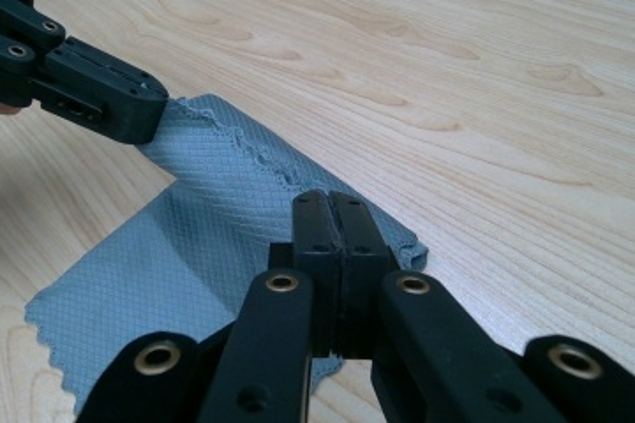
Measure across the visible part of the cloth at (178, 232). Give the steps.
Actual size ≈ 13.8 cm
Edges: (51, 361), (275, 136)
Size in the image = √((275 − 51)² + (361 − 136)²) = 317 px
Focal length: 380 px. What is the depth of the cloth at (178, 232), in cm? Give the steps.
Depth = focal length × actual size ÷ size in the image = 380 × 13.8 ÷ 317 = 16.5 cm
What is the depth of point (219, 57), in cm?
27.6
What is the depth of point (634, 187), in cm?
16.8
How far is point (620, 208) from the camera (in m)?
0.163
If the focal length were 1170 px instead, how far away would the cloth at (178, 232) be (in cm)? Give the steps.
Depth = focal length × actual size ÷ size in the image = 1170 × 13.8 ÷ 317 = 50.9 cm
